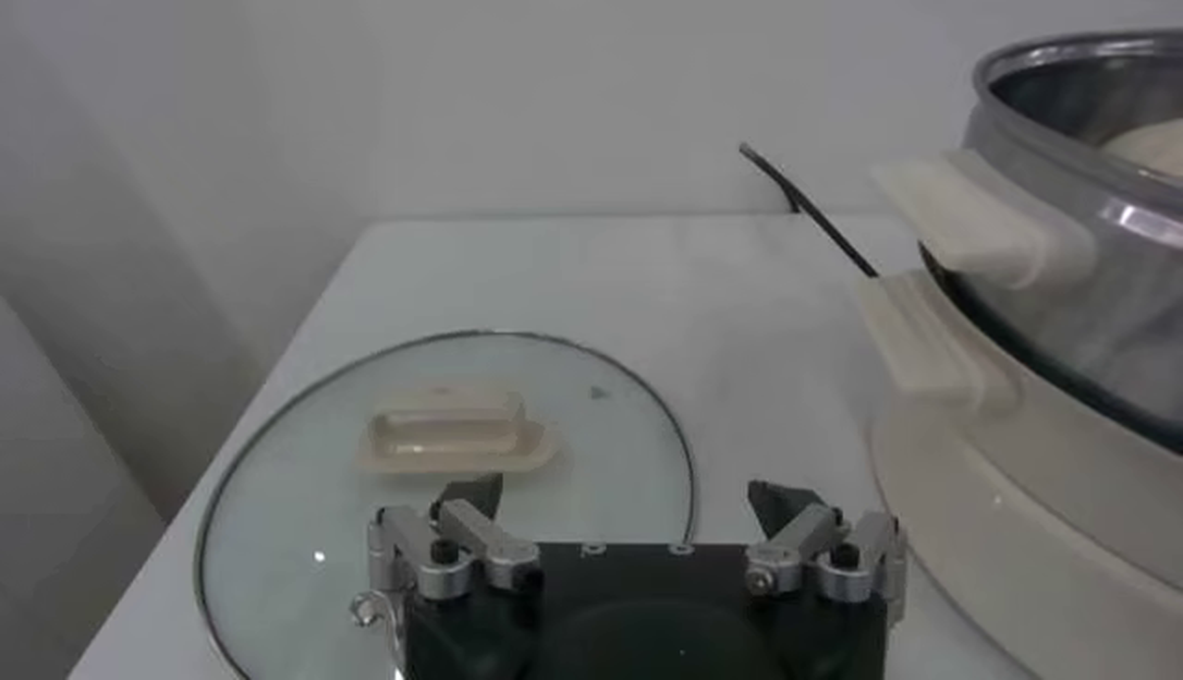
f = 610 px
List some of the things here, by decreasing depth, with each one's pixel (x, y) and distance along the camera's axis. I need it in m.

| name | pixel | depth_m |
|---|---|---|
| glass pot lid | [280, 558] | 0.313 |
| metal steamer pot | [1045, 115] | 0.296 |
| beige electric pot | [1028, 448] | 0.228 |

